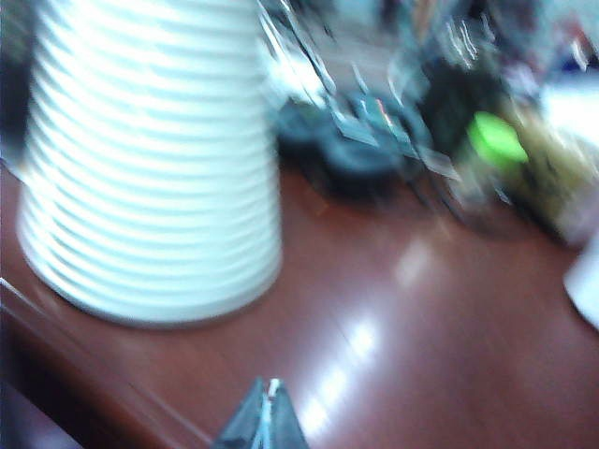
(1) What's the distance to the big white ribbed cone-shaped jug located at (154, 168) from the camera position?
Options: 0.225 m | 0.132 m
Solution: 0.225 m
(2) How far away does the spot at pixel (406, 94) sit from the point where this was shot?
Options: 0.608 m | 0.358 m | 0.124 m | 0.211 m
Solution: 0.608 m
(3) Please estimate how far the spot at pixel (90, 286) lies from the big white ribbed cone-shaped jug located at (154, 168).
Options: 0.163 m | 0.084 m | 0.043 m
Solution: 0.084 m
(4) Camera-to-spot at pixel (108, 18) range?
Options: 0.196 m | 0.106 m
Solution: 0.196 m
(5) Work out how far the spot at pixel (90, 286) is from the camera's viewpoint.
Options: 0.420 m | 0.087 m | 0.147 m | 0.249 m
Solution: 0.249 m
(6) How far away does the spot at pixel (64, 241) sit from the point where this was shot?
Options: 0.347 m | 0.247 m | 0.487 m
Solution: 0.247 m
